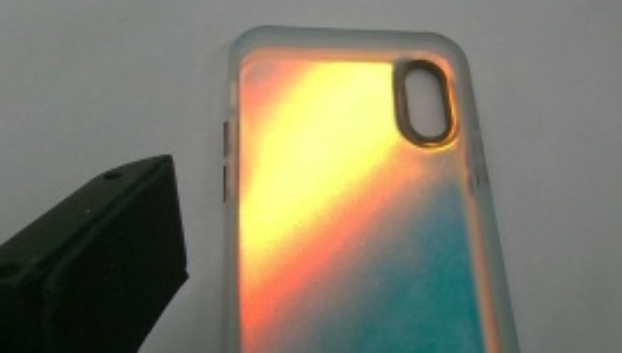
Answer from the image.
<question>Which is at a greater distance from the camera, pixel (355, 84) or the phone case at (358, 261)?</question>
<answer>Pixel (355, 84)</answer>
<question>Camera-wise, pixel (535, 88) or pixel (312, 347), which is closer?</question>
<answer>Pixel (312, 347)</answer>
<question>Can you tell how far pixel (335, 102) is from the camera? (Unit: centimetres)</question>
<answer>15.7 cm</answer>
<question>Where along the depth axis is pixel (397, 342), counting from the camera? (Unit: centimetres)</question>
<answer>13.1 cm</answer>
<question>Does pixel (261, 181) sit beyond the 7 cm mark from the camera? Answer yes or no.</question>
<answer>Yes</answer>
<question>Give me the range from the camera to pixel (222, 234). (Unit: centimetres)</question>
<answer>13.9 cm</answer>
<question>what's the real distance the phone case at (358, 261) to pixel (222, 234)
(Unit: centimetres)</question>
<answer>3.7 cm</answer>
